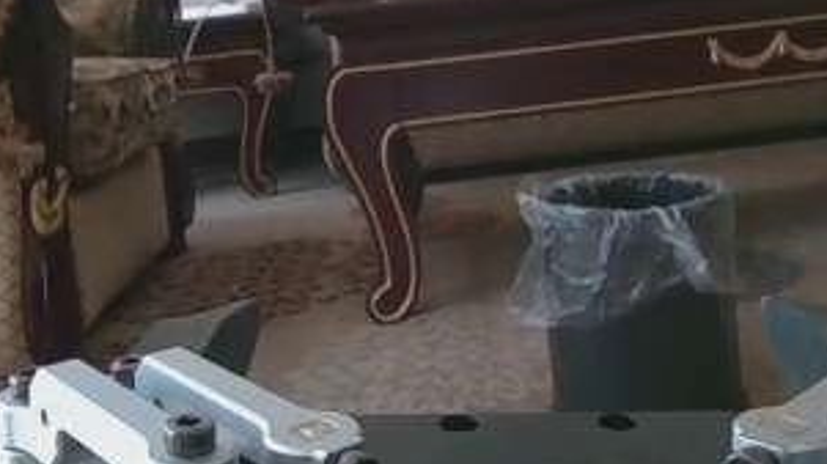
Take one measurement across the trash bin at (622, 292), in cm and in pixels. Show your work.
Physical size ≈ 24.7 cm
Edges: (512, 295), (734, 289)
Size in pixels = √((734 − 512)² + (295 − 289)²) = 222 px
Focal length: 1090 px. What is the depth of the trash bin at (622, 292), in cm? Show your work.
Distance from the camera = focal length × physical size ÷ size in pixels = 1090 × 24.7 ÷ 222 = 121.3 cm
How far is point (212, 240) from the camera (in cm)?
248.5
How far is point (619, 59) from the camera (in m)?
1.72
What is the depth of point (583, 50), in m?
1.71
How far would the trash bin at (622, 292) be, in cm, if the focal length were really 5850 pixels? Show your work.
Distance from the camera = focal length × physical size ÷ size in pixels = 5850 × 24.7 ÷ 222 = 650.9 cm
